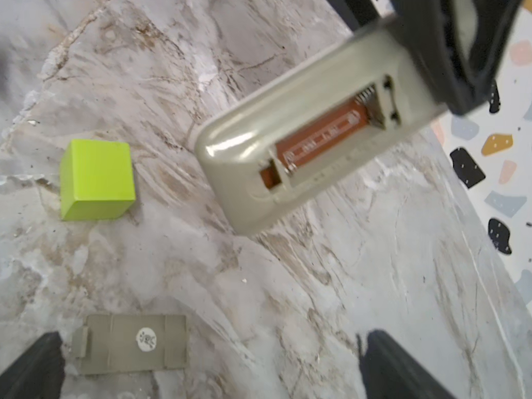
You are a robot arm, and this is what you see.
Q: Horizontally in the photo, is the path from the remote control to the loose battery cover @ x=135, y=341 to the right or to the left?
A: Left
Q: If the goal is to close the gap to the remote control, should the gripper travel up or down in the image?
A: Up
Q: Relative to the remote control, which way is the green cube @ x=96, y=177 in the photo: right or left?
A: Left
